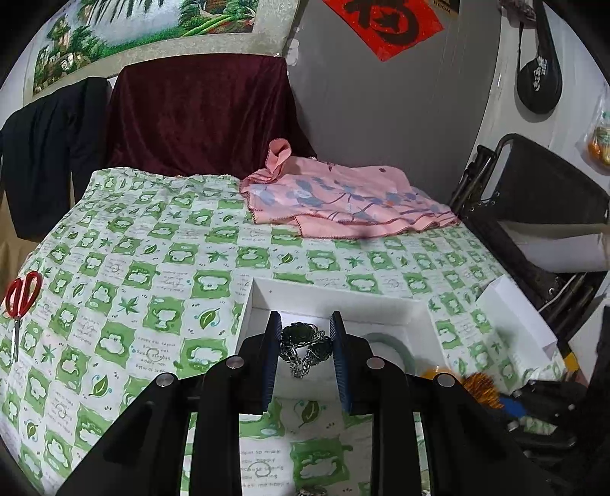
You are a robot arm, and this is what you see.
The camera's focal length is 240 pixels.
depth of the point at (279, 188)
About 434 mm
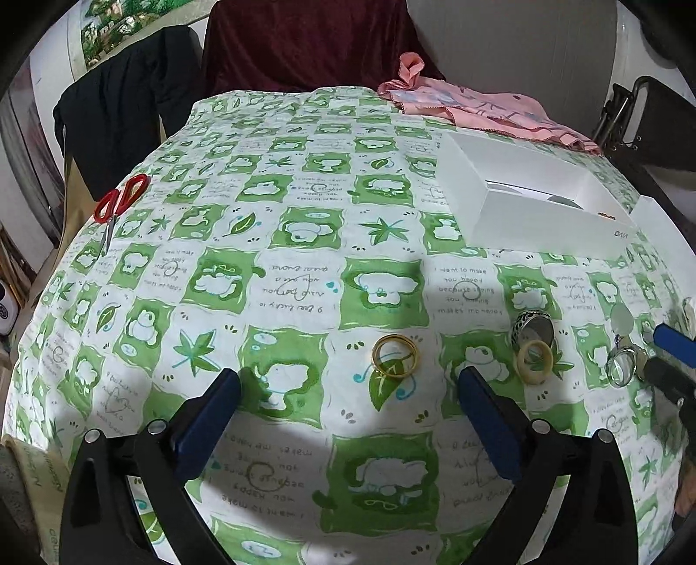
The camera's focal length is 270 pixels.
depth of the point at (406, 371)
About 115 mm
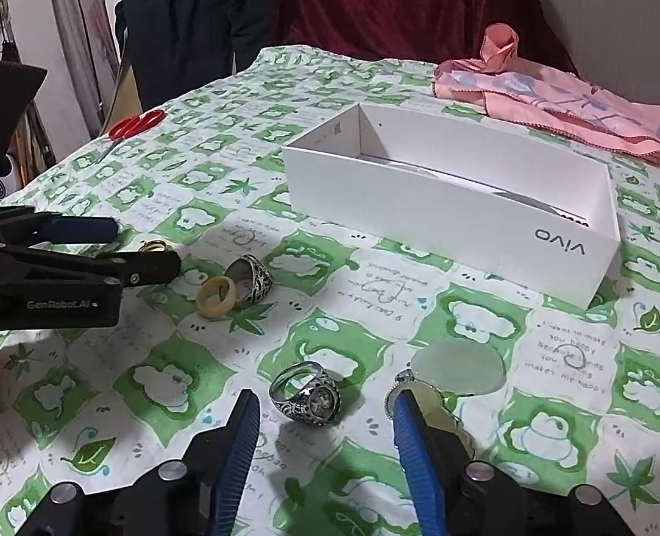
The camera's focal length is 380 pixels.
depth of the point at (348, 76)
About 505 mm
